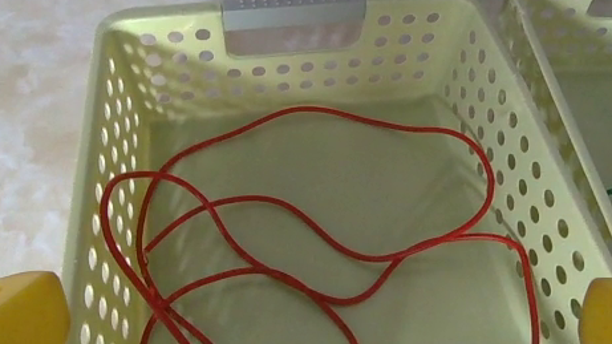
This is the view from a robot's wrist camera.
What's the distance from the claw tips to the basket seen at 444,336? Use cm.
19.4 cm, roughly.
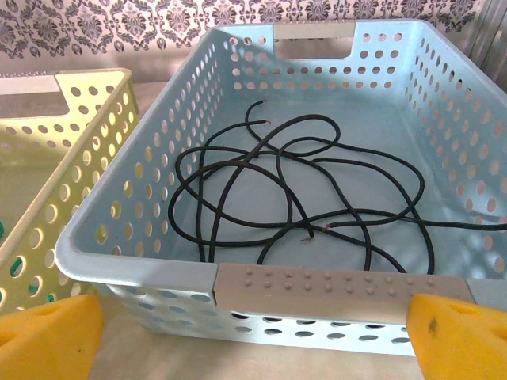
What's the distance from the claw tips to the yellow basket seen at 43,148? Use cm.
28.2 cm, roughly.
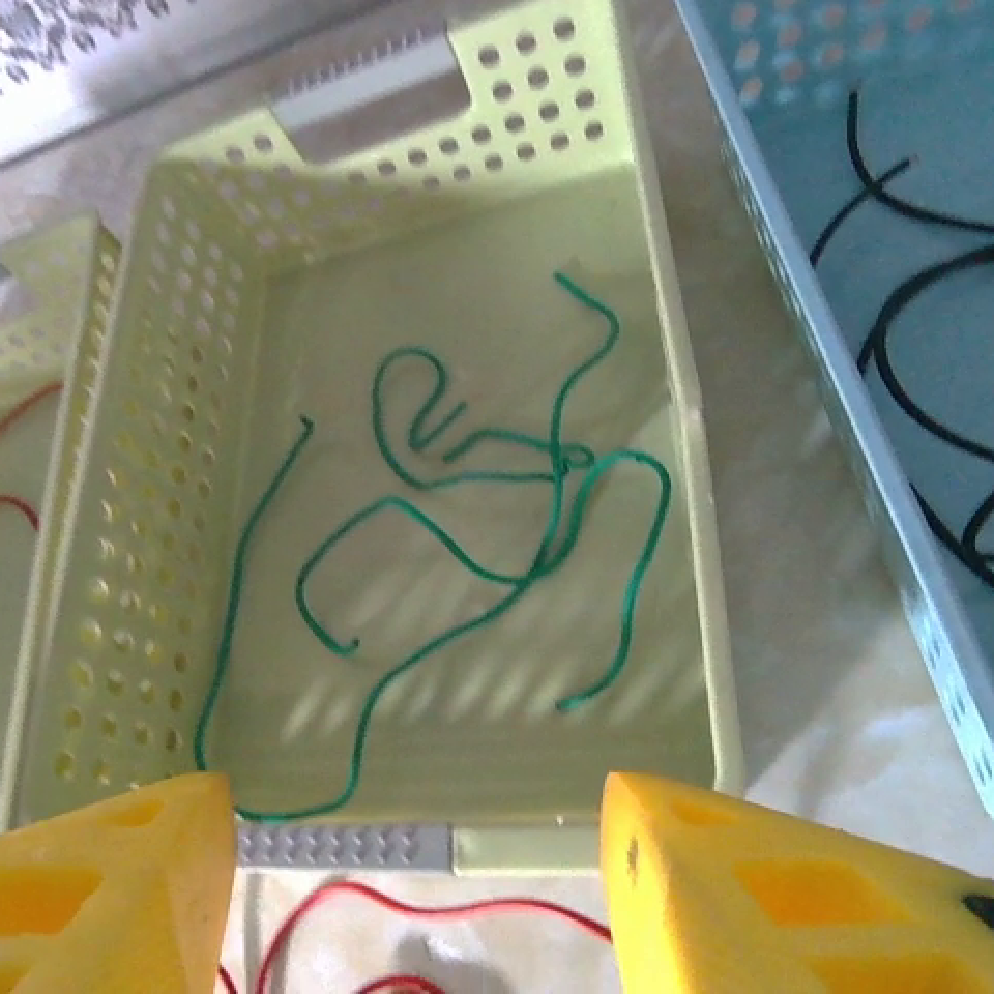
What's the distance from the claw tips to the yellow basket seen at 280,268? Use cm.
35.7 cm, roughly.
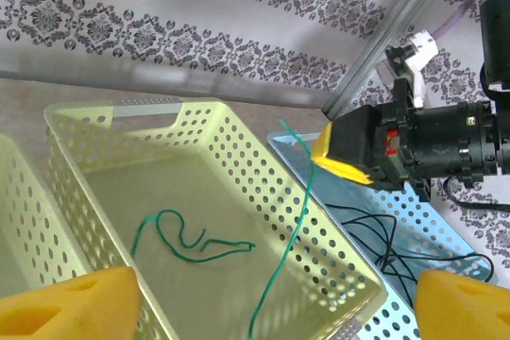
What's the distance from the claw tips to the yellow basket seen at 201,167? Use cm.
39.0 cm, roughly.
